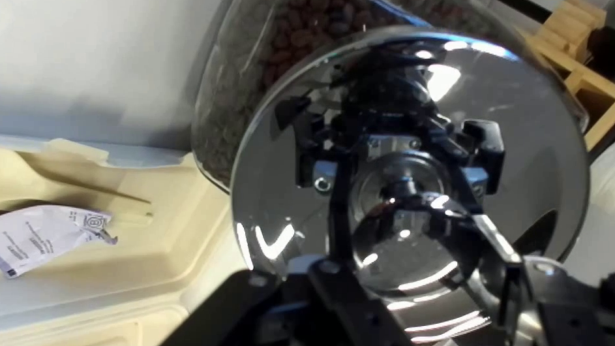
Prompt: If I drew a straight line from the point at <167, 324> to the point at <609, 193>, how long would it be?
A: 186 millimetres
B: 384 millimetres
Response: B: 384 millimetres

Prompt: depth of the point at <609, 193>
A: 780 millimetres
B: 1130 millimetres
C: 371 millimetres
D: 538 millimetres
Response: C: 371 millimetres

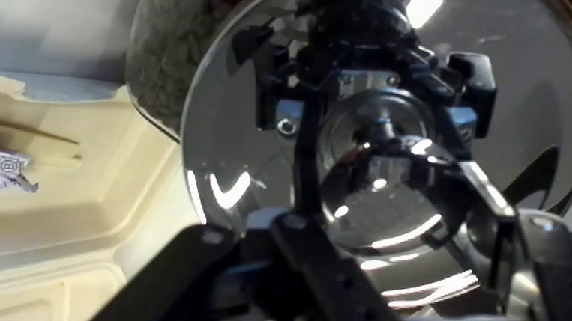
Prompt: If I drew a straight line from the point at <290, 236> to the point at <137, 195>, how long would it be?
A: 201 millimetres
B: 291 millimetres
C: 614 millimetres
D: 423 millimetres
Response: B: 291 millimetres

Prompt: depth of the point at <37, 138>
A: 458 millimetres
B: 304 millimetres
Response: B: 304 millimetres

